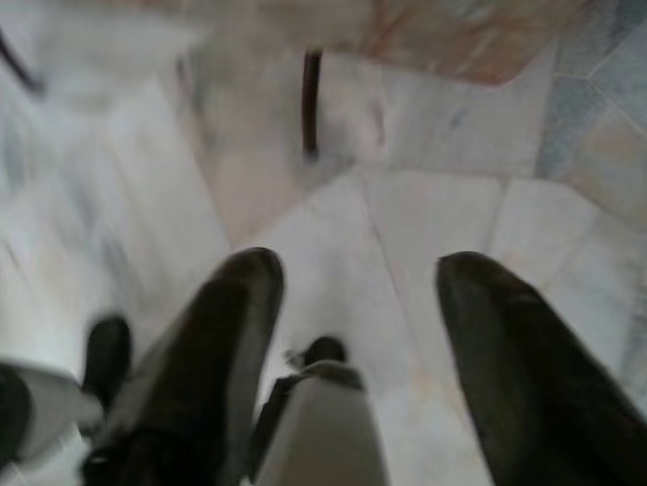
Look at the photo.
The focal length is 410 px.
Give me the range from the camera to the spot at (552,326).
6.8 cm.

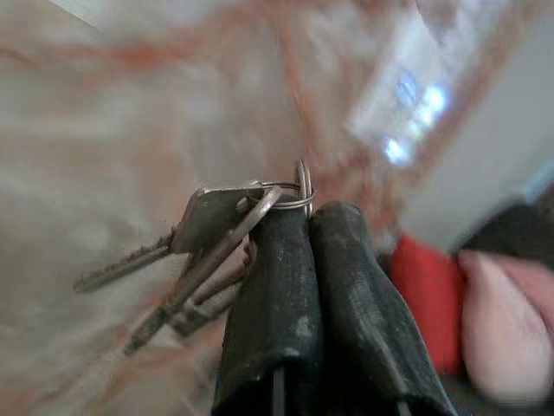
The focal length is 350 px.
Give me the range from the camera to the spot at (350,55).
24.9 cm.

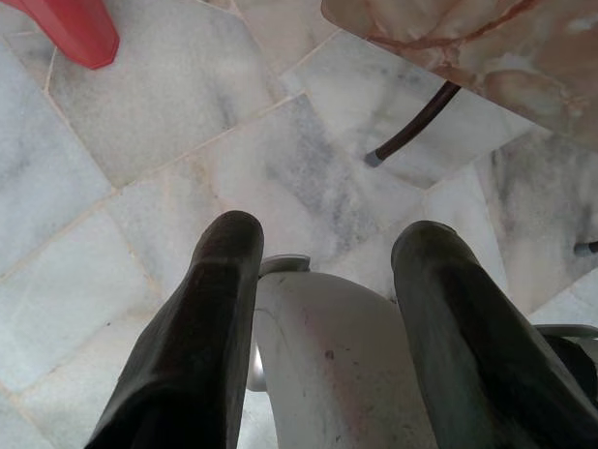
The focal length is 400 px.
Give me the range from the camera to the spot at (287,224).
64.7 cm.

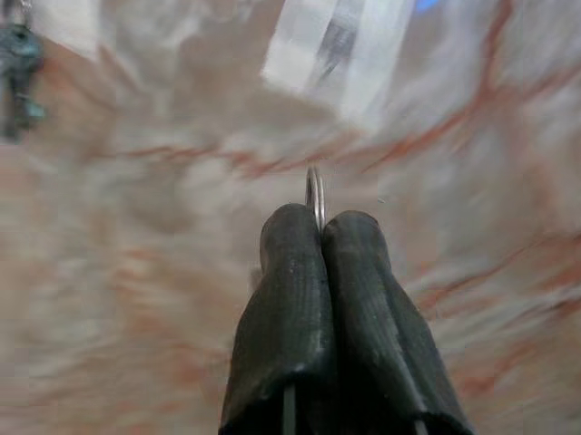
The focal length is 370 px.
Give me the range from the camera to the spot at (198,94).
28.3 cm.

